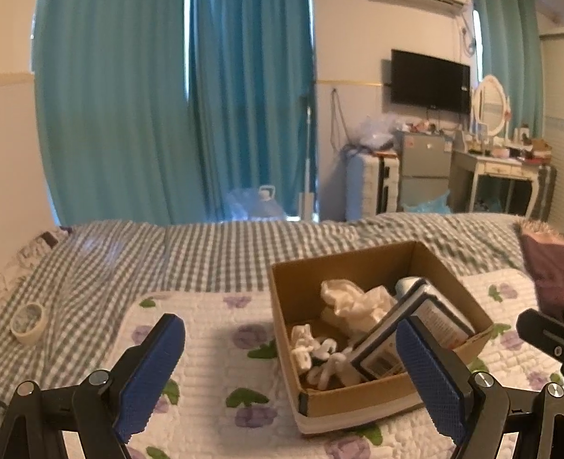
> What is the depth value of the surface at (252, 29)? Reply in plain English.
1.82 metres.
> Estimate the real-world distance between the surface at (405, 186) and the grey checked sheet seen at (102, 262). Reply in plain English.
My estimate is 1.79 metres.
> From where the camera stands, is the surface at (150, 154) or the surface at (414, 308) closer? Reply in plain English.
It's the surface at (414, 308).
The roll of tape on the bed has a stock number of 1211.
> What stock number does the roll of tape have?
Stock number 1211
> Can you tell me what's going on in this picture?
Two dark gripper fingers reach over a bed where an open box of assorted items sits on a floral quilt, with curtains, a TV and a dressing table in the room behind.
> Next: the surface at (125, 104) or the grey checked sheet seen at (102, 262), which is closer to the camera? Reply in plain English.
Going with the grey checked sheet seen at (102, 262).
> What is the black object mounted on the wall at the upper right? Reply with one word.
Television
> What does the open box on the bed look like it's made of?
Brown cardboard
